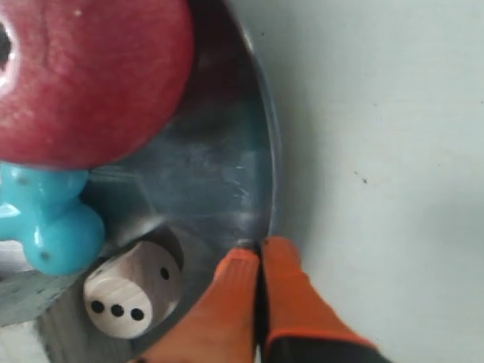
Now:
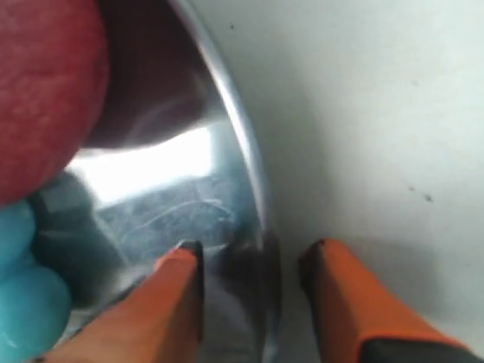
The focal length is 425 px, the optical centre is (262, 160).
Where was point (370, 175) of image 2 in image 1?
[331, 158]
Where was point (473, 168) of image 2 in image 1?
[396, 167]
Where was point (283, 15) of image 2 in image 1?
[301, 36]
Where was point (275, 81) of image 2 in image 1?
[283, 79]
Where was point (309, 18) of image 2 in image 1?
[318, 43]
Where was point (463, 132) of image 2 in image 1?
[396, 143]
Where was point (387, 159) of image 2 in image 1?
[345, 150]
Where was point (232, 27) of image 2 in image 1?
[262, 33]
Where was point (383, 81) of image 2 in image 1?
[355, 98]
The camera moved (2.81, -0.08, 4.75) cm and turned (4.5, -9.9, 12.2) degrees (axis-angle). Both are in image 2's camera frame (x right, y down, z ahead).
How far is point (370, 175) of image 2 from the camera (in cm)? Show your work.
In image 1: (331, 158)
Lens distortion: small
With the camera's turn undone = (331, 158) rotated by (-4.5, 9.9, -12.2) degrees = (410, 169)
Disparity in x = 410 - 370 = 40 px
Pixels from centre = 410 - 262 = 148 px
Depth = (focal length * move right - pixels from centre * move ahead) / disparity = (425 * 2.81 - 148 * 4.75) / 40 = (1194.25 - 703) / 40 = 491.25 / 40 = 12.3 cm
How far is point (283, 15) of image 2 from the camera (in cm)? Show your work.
In image 1: (301, 36)
Lens distortion: small
With the camera's turn undone = (301, 36) rotated by (-4.5, 9.9, -12.2) degrees = (351, 55)
Disparity in x = 351 - 283 = 68 px
Pixels from centre = 351 - 262 = 89 px
Depth = (focal length * move right - pixels from centre * move ahead) / disparity = (425 * 2.81 - 89 * 4.75) / 68 = (1194.25 - 422.75) / 68 = 771.5 / 68 = 11.3 cm
